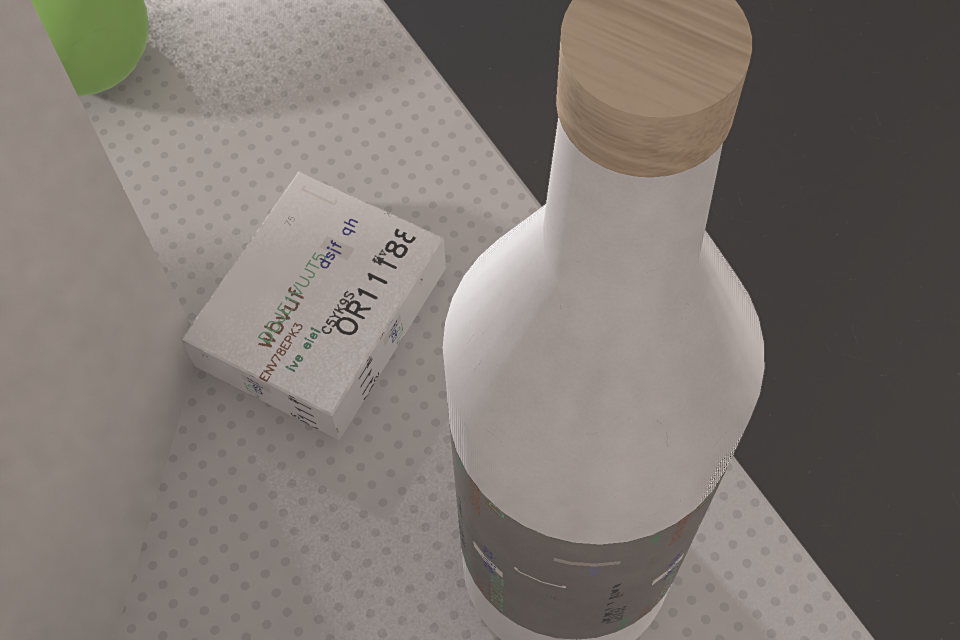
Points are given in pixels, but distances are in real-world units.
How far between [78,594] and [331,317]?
0.443 ft

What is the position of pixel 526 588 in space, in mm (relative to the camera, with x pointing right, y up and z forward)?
(14, -78, 378)

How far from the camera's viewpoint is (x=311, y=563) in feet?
1.557

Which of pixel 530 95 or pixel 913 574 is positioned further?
pixel 530 95

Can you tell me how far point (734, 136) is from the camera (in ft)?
4.726

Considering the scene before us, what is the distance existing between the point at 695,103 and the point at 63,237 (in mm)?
228

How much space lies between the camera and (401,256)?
50.0 centimetres

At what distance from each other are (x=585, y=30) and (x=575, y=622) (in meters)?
0.240

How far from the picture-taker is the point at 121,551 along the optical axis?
1.499 feet

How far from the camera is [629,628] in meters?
0.429

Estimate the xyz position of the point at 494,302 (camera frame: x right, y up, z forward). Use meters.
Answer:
(0.003, 0.004, 0.281)

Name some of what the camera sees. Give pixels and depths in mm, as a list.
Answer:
- bottle (606,335): 259 mm

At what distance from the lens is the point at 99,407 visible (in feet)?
1.362

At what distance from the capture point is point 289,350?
0.483 meters

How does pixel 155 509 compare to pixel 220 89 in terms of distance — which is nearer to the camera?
pixel 155 509

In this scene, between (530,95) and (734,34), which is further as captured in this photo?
(530,95)

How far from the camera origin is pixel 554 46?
1498mm

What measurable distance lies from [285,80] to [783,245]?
90.7 centimetres
